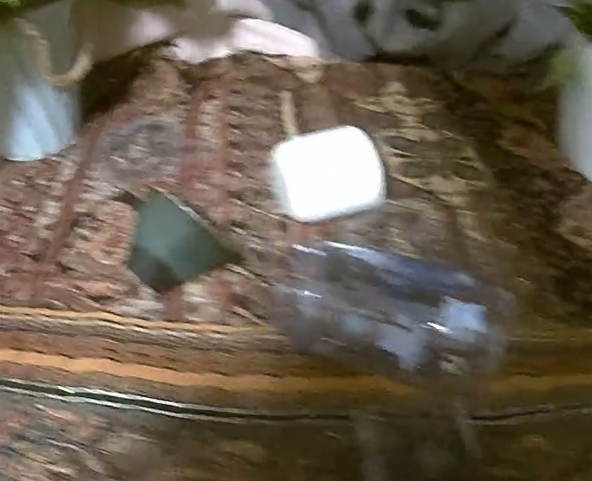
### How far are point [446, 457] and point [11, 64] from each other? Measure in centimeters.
45.6 centimeters

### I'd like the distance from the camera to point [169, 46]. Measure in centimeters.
56.8 centimeters

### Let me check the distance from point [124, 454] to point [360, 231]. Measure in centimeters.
23.7 centimeters

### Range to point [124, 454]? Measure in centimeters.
23.8 centimeters

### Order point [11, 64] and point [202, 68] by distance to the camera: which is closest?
Point [11, 64]

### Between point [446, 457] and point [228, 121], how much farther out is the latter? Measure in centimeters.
26.3 centimeters

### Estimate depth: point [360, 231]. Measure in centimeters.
38.4 centimeters

